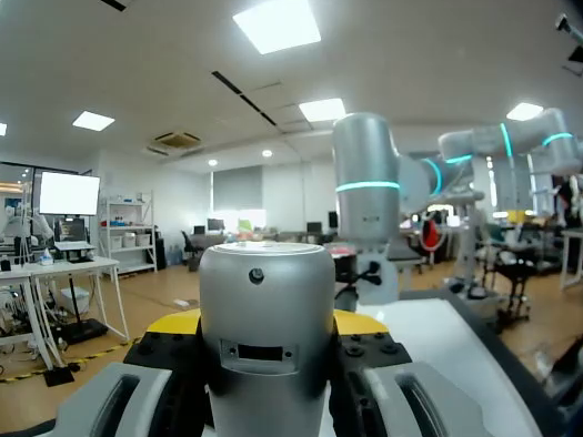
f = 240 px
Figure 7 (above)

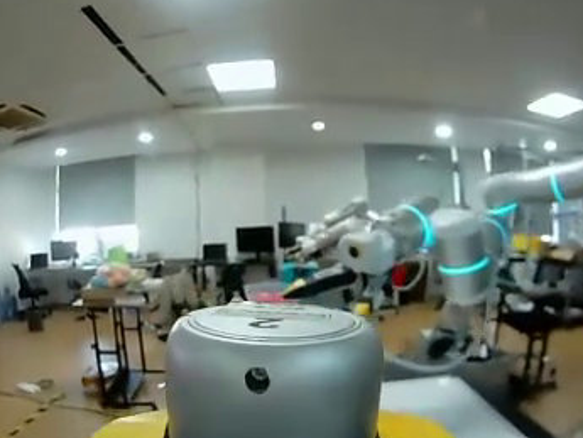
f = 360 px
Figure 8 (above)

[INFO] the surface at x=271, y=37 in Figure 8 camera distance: 8.6 ft
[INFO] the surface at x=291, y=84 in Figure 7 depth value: 8.2 ft
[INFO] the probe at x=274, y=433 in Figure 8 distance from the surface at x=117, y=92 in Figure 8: 12.6 ft
